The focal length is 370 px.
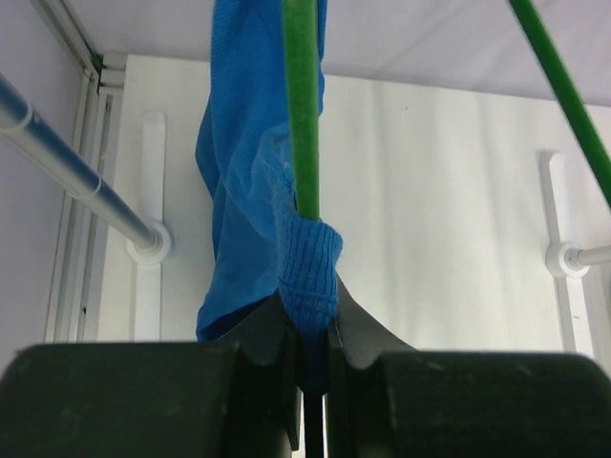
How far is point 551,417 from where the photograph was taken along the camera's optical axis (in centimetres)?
3.0

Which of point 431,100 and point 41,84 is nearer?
point 41,84

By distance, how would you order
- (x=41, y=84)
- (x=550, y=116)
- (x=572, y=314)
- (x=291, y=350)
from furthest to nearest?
(x=550, y=116) → (x=572, y=314) → (x=41, y=84) → (x=291, y=350)

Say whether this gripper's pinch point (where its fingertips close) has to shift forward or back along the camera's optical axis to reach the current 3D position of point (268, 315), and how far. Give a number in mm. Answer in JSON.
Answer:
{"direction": "back", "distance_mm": 54}

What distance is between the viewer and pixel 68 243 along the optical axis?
1.662ft

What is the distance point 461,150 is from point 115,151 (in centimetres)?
54.1

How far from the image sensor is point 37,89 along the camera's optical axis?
460 millimetres

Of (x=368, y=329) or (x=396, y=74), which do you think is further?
(x=396, y=74)

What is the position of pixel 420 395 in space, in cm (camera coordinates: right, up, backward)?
(0.9, -1.4, -3.1)

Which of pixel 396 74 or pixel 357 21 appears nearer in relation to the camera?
pixel 357 21

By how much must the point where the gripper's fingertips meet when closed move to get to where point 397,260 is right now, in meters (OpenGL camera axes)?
(0.130, -0.026, -0.410)

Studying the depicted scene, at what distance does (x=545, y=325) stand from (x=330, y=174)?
412 millimetres

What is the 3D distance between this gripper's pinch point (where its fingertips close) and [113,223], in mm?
256

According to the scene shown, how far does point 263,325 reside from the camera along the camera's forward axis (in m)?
0.088

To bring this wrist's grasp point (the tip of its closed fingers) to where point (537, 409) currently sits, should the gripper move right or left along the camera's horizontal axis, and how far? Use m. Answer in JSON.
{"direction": "right", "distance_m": 0.018}

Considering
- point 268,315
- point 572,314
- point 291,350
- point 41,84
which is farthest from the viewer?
point 572,314

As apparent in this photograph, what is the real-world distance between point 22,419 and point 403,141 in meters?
0.621

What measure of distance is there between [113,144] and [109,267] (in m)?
0.181

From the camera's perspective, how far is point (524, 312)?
1.894ft

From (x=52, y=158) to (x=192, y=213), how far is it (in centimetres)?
32.5

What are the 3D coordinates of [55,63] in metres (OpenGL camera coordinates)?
(-0.340, 0.222, -0.492)

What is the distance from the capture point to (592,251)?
542mm

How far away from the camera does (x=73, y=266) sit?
49.9cm

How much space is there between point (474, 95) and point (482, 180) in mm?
157

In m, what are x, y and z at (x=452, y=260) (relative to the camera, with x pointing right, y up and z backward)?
(0.220, -0.047, -0.575)

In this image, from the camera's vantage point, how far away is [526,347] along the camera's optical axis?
565 millimetres

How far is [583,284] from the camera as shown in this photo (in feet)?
1.986
